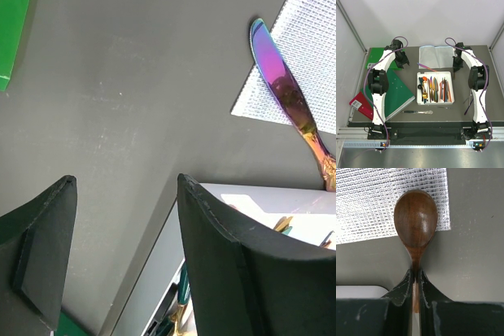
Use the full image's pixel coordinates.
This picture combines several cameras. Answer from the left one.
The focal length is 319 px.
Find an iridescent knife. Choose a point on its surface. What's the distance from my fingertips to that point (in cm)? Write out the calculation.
Where the fingertips would meet: at (125, 182), depth ~ 14.9 cm
Iridescent knife: at (290, 101), depth ~ 23.6 cm
Ahead = object depth - fingertip depth = 23.6 - 14.9 = 8.7 cm
Right of the fingertips ~ 12.4 cm
Down from the fingertips ~ -4.9 cm
Distance = sqrt(ahead**2 + right**2 + down**2) = sqrt(8.7**2 + 12.4**2 + (-4.9)**2) = 15.9 cm
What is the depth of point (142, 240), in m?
0.27
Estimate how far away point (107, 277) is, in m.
0.29
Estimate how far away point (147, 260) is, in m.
0.29
